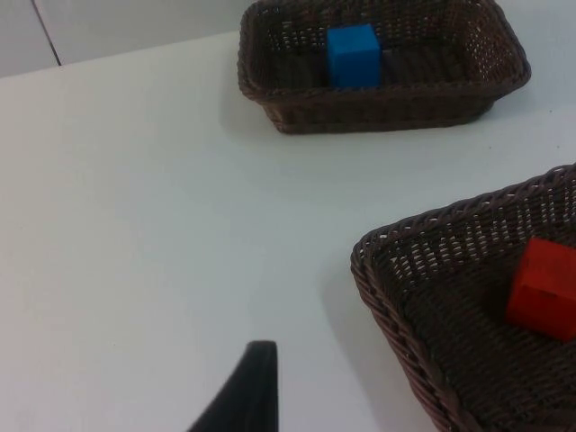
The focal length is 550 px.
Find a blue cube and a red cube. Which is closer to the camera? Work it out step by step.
Blue cube: at (355, 54), depth ≈ 58.6 cm
Red cube: at (543, 299), depth ≈ 39.8 cm
Depths: 39.8 < 58.6
Answer: red cube
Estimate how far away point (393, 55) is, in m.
0.67
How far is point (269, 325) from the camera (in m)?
0.45
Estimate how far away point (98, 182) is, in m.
0.57
